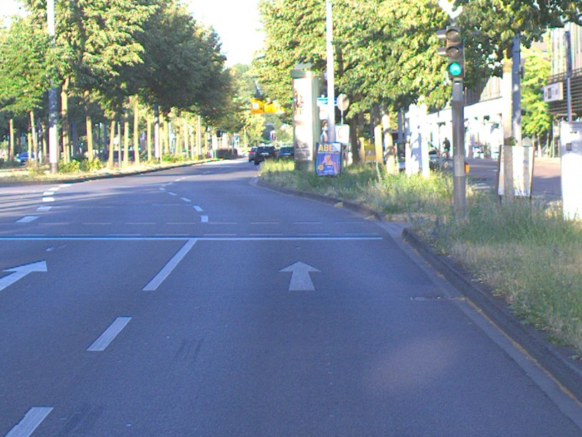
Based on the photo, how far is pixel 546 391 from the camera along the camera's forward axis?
42.0 feet

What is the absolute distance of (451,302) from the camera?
760 inches

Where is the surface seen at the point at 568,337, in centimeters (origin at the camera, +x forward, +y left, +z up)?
(1441, -184, -78)

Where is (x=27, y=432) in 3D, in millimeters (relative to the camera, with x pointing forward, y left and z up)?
(11016, 1331, -1075)

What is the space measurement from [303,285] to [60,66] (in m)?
56.4

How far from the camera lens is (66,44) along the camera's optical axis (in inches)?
3031

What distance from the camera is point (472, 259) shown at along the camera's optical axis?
23038mm

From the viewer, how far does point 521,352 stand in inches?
590

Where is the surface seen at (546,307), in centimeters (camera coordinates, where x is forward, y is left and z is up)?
(1630, -192, -67)

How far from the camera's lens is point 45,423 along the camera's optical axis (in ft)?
36.9

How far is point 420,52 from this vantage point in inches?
1897

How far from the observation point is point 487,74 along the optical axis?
129 feet

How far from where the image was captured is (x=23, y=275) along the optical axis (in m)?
22.7

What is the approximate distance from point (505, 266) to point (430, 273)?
2.46 metres

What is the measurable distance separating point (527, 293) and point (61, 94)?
60203 millimetres
